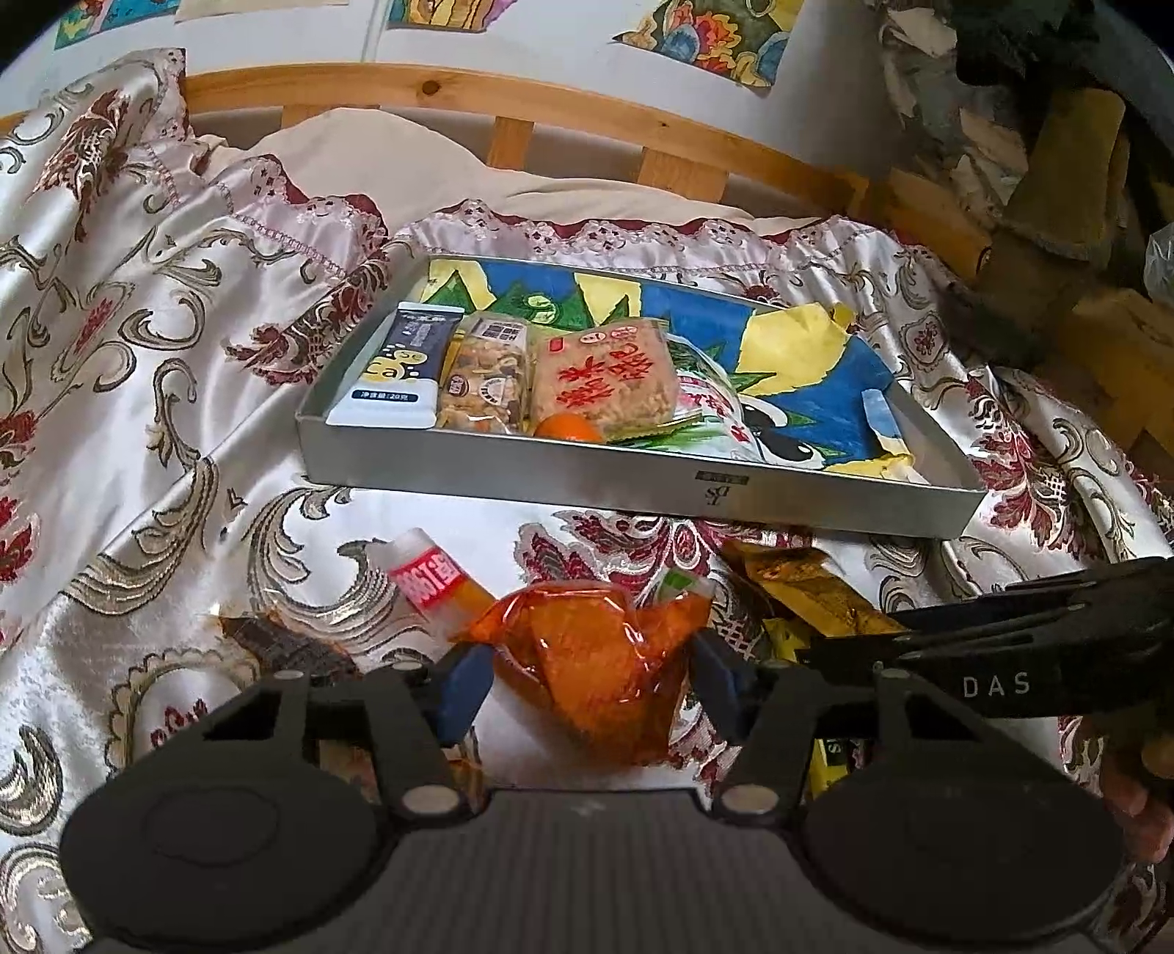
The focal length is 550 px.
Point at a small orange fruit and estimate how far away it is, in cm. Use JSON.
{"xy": [566, 428], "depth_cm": 23.2}
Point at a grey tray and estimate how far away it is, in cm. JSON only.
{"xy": [632, 489], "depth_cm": 23.2}
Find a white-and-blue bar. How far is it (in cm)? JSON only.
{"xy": [399, 368], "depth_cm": 23.4}
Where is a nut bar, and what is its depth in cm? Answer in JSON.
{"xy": [483, 375], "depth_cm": 25.3}
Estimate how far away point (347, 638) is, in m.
0.165
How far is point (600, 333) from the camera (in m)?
0.308
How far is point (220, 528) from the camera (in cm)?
17.7
